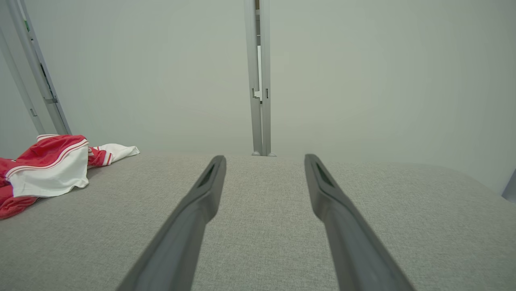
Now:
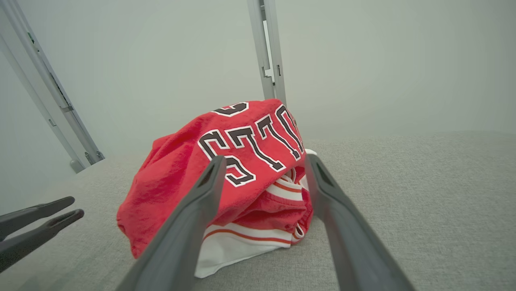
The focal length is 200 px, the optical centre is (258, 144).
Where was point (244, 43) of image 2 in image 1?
[238, 64]
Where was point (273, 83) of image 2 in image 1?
[260, 102]
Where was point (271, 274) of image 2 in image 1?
[245, 262]
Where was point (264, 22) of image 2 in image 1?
[258, 49]
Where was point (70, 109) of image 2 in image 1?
[54, 101]
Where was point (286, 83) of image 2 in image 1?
[272, 106]
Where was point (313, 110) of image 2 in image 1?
[293, 132]
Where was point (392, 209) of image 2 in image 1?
hidden
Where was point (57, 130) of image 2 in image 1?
[37, 120]
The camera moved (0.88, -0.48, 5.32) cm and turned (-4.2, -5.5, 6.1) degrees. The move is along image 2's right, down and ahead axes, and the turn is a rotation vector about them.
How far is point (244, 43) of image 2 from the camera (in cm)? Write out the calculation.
Match in image 1: (238, 64)
Lens distortion: small
Without the rotation = (238, 64) rotated by (4.2, 5.5, -6.1) degrees = (248, 49)
Parallax in y = 49 - 43 = 6 px, too small to triangulate
Estimated depth ≈ 66.6 cm
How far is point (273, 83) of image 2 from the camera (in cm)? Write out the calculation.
Match in image 1: (260, 102)
Lens distortion: small
Without the rotation = (260, 102) rotated by (4.2, 5.5, -6.1) degrees = (274, 85)
Parallax in y = 85 - 83 = 2 px, too small to triangulate
Estimated depth ≈ 70.7 cm
